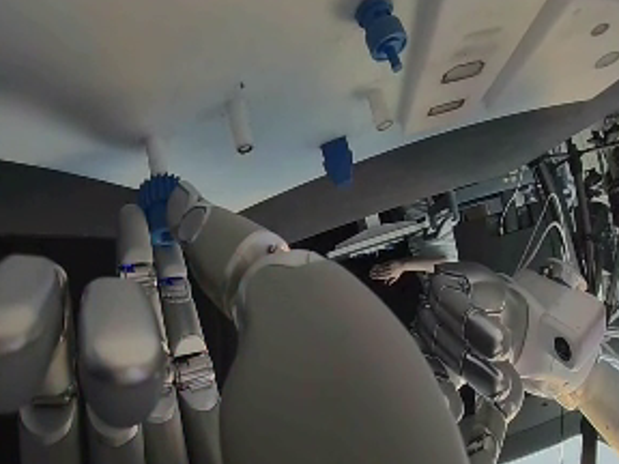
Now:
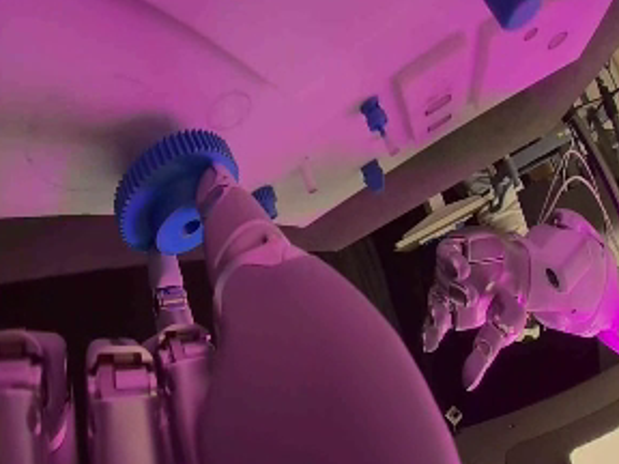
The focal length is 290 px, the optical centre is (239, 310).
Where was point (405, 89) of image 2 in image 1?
[445, 6]
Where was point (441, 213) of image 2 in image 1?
[376, 231]
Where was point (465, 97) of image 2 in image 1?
[489, 83]
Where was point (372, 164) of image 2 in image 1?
[340, 143]
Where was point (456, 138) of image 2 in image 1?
[440, 146]
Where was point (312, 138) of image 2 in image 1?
[258, 42]
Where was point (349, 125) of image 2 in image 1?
[328, 44]
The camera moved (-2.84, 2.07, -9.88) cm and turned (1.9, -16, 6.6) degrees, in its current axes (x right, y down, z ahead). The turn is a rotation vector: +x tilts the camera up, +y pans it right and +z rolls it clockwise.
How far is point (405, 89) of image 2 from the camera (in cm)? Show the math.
Same point in image 1: (445, 6)
Lens distortion: too large to triangulate
Depth ≈ 14.3 cm
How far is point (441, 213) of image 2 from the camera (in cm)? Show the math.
Same point in image 1: (376, 231)
Lens distortion: too large to triangulate
Depth ≈ 125.8 cm
